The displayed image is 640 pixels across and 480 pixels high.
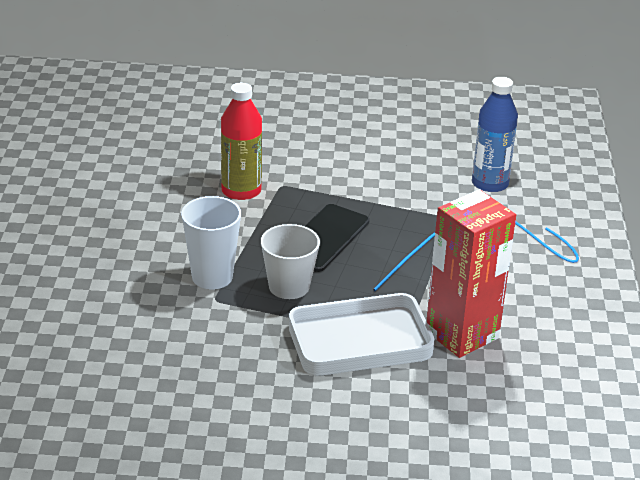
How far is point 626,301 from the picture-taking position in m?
1.95

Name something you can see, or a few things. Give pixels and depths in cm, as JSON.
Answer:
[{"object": "box", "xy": [469, 272], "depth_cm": 175.6}]

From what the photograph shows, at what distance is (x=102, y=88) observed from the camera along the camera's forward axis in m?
2.38

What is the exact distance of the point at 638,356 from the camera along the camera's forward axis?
1855mm

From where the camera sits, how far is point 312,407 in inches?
69.10

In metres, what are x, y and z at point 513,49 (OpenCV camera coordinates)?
(0.567, -0.559, 4.122)

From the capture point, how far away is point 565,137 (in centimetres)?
229.7

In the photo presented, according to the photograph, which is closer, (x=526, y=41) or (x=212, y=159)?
(x=212, y=159)

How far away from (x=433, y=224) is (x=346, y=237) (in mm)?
140

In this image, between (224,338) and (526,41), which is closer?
(224,338)

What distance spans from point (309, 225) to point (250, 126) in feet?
0.55

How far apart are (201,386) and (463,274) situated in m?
0.36

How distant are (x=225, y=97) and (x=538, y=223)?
1.952 ft

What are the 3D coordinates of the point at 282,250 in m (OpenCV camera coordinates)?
(-0.052, 0.015, 1.951)

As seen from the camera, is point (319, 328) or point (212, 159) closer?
point (319, 328)

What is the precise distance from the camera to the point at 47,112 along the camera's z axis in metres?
2.31

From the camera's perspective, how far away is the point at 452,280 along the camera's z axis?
1.79 m

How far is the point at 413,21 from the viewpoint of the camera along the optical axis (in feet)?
13.93
